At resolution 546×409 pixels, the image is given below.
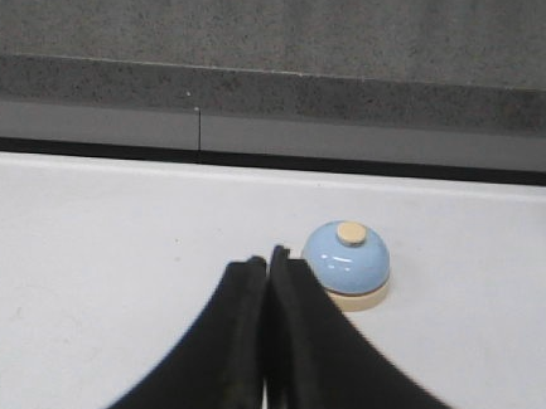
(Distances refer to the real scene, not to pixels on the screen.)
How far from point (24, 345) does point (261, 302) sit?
0.323 m

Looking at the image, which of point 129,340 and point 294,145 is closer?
point 129,340

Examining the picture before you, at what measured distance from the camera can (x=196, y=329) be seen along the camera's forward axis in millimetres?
95

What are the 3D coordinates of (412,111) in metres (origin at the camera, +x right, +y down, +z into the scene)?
(0.111, -0.074, 0.490)

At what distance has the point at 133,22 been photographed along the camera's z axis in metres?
0.535

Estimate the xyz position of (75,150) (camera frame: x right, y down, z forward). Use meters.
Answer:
(-0.174, -0.048, 0.539)

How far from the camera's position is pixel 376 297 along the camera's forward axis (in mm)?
421

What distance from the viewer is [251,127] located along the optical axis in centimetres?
51.4

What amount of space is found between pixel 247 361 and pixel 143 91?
1.417 ft

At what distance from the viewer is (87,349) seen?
1.271ft

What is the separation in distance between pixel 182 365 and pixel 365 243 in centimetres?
34.2

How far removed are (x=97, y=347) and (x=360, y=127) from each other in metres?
0.265

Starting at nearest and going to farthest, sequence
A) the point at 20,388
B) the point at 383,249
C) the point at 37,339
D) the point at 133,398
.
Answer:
the point at 133,398 < the point at 20,388 < the point at 37,339 < the point at 383,249

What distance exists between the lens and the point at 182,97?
49.3 centimetres

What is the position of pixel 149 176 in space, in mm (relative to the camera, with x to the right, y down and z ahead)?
(-105, -24, 522)

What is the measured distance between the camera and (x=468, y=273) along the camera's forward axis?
0.452m

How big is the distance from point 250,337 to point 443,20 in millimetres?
535

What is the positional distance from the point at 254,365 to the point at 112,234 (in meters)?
0.394

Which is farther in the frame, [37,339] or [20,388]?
[37,339]

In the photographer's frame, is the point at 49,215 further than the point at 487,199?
No

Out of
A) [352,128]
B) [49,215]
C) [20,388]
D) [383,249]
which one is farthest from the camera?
[352,128]

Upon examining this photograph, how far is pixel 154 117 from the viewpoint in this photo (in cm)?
51.0

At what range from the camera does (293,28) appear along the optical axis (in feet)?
1.777
